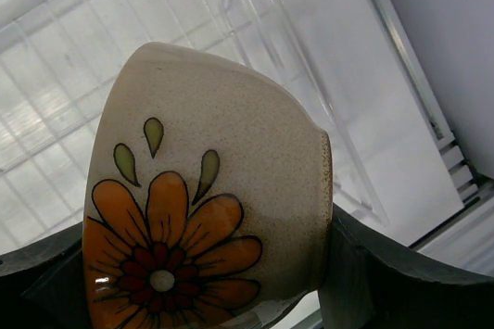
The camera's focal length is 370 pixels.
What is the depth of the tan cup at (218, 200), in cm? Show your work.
True span ~ 6.7 cm
Edge pixels: (85, 200), (331, 200)
Apparent span = 331 - 85 = 246 px
Distance from the camera = focal length * true span / apparent span = 370 * 6.7 / 246 = 10.1 cm
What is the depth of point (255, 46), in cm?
34.9
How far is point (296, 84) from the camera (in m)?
0.36
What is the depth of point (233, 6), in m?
0.34
